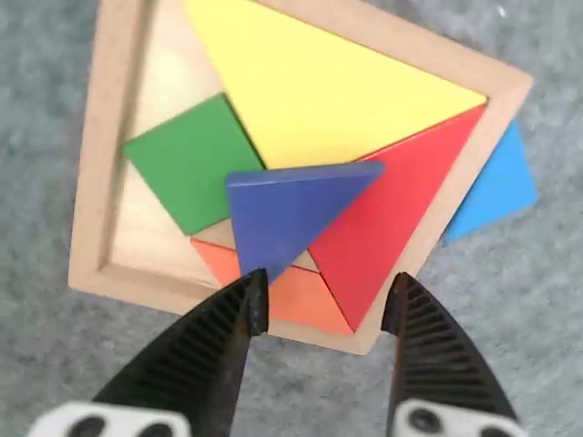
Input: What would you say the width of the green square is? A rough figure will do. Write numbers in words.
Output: Four centimetres.
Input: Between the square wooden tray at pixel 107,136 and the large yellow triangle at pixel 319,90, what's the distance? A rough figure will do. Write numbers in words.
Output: Seven centimetres.
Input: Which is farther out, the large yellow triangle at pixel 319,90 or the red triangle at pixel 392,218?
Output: The red triangle.
